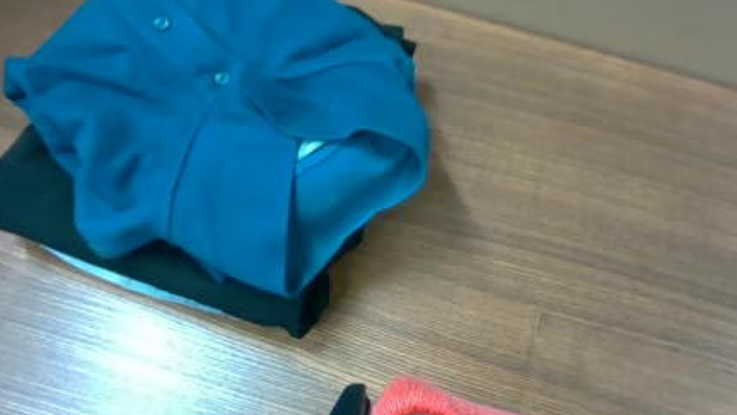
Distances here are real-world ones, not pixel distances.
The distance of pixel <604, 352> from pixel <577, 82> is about 26 centimetres.
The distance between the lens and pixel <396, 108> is 35 centimetres.
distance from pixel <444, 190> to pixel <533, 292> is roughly 11 centimetres
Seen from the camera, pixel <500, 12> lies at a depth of 55 centimetres.
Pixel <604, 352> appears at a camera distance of 40 centimetres.
